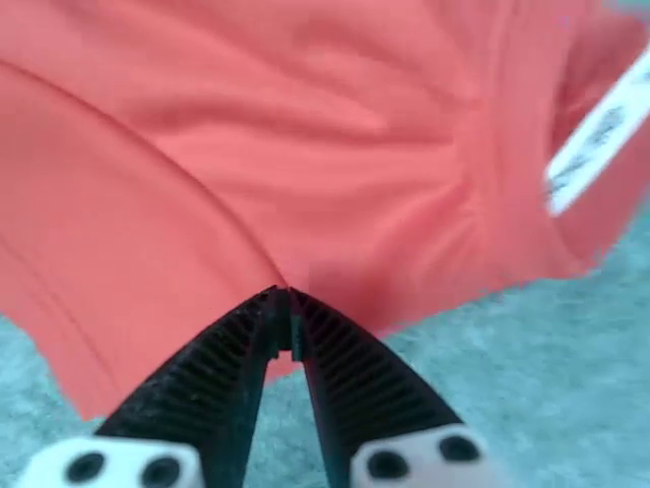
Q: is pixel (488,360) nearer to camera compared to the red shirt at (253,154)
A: no
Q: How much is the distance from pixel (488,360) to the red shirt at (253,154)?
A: 110 millimeters
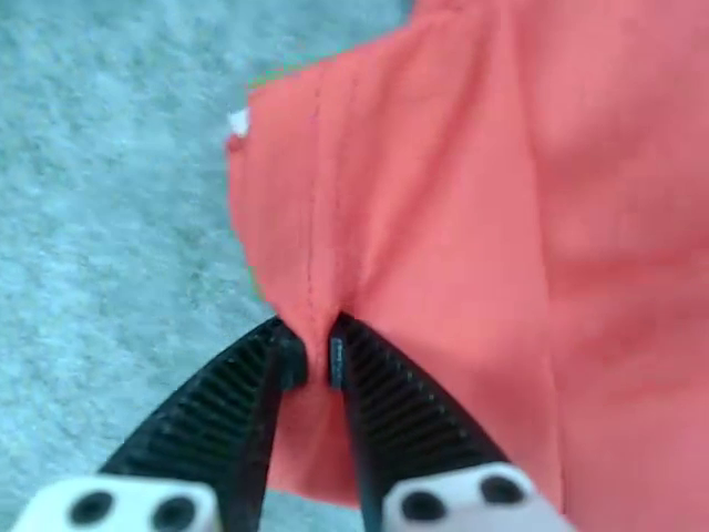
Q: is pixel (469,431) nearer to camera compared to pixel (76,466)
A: yes
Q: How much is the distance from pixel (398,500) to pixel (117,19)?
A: 98 millimeters
